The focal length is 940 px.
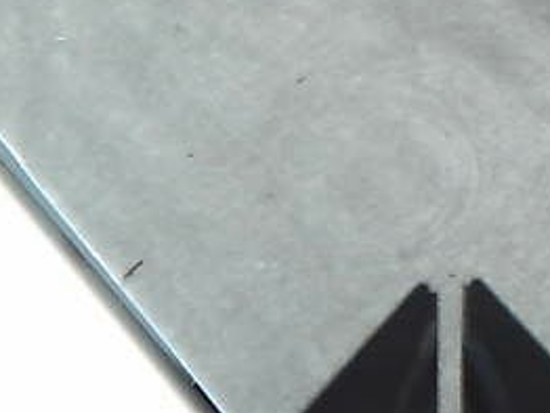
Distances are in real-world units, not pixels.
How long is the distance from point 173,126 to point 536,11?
0.477ft

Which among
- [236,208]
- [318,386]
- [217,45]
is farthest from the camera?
[217,45]

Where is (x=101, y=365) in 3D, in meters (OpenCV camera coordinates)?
(-0.059, 0.055, 0.358)

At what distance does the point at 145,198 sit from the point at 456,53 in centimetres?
12.8

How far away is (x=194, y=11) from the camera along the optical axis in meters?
0.387

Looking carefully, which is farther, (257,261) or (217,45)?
(217,45)

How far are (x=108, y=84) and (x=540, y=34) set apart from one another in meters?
0.173

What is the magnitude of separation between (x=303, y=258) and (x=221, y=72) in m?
0.084

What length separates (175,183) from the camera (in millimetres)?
368

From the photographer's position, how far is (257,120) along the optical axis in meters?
0.362

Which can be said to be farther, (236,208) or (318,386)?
(236,208)

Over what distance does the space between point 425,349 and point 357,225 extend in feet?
0.762

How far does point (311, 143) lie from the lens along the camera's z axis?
350mm

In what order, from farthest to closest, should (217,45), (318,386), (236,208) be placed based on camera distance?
(217,45) → (236,208) → (318,386)

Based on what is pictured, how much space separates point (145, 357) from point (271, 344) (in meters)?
0.046

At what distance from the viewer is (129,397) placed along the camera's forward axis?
1.150 feet

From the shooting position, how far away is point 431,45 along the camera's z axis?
34.4 centimetres

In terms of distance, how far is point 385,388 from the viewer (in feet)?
0.311

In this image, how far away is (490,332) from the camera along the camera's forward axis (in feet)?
0.344

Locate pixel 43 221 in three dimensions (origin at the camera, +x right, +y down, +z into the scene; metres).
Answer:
(-0.086, 0.004, 0.386)

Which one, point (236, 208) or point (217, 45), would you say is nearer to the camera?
point (236, 208)

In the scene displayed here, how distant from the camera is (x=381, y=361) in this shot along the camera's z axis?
3.97 inches

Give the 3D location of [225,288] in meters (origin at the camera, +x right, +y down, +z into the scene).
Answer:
(-0.017, 0.028, 0.348)
